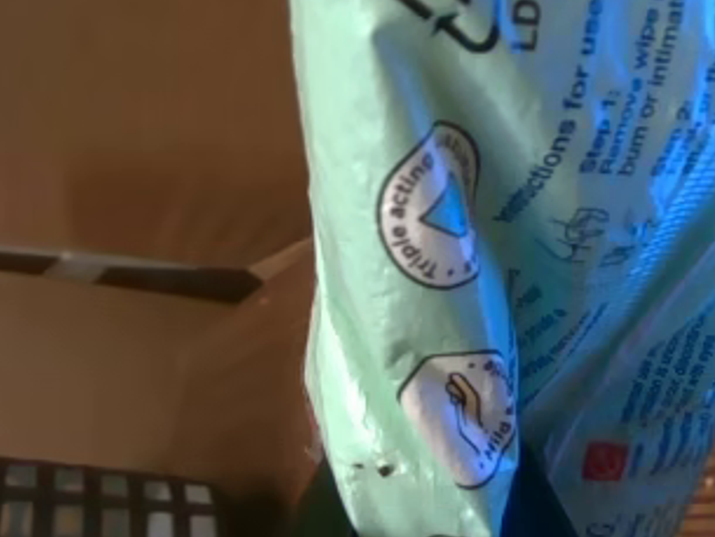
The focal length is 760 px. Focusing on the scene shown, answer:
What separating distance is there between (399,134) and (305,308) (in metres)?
0.437

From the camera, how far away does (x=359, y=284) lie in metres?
0.065

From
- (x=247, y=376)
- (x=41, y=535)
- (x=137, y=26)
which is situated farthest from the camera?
(x=247, y=376)

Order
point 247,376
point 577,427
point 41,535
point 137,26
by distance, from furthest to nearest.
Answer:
point 247,376 → point 41,535 → point 137,26 → point 577,427

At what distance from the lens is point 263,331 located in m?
0.568

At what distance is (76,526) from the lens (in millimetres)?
396

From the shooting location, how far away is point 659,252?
0.249ft

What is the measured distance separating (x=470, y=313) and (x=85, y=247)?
1.958 feet

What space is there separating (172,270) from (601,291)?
64.4 centimetres

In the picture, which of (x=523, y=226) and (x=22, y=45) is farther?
(x=22, y=45)

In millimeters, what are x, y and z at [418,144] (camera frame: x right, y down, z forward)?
(5, -10, 60)

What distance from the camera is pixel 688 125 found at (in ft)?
0.223

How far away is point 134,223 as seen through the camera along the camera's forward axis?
542 mm

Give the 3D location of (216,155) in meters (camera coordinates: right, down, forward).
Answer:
(-0.074, -0.060, 0.408)

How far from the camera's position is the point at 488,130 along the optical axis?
63 mm

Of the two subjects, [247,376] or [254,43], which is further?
[247,376]

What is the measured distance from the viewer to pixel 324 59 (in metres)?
0.060

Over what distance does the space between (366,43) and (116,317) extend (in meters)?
0.788

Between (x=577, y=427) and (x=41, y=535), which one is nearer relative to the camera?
(x=577, y=427)

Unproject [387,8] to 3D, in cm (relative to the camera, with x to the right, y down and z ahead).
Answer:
(0.2, -2.0, 5.7)

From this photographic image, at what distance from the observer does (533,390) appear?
80mm

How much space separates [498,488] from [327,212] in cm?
2.8

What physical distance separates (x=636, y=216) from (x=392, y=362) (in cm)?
2.8
